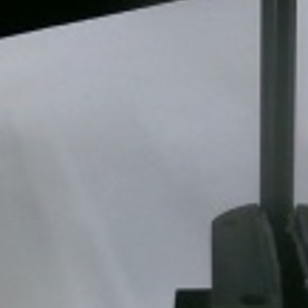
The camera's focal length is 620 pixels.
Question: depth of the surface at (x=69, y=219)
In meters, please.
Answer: Looks like 0.319 m.

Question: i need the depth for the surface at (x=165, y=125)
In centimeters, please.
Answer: Approximately 37.9 cm.

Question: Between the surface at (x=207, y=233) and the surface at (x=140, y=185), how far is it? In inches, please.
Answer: They're about 2.2 in apart.

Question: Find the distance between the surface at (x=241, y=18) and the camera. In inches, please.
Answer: Close to 19.4 in.

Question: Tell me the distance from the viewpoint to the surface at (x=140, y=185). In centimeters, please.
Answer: Somewhere near 33.3 cm.

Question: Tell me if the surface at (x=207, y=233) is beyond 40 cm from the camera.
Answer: nope

